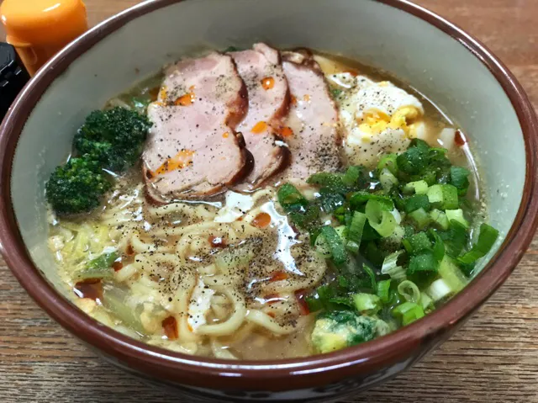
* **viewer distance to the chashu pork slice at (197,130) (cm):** 31.1
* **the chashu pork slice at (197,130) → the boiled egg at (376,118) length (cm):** 7.1
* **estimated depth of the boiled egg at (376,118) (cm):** 30.8
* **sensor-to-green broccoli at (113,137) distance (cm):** 30.0
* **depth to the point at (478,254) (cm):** 26.0
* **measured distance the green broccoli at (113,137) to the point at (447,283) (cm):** 13.6
